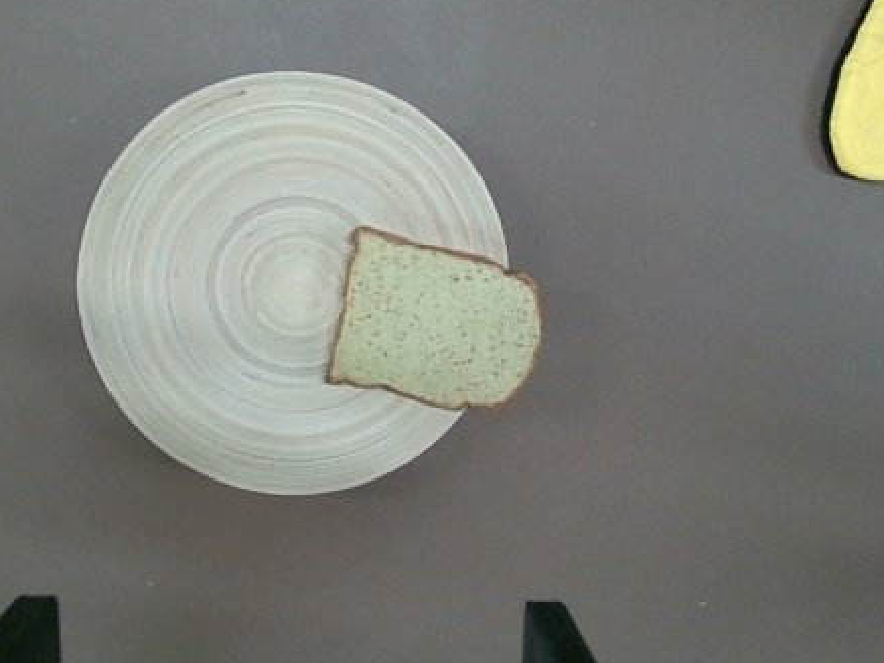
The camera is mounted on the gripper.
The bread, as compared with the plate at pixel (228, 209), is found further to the right in the image.
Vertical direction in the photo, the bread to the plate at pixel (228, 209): up.
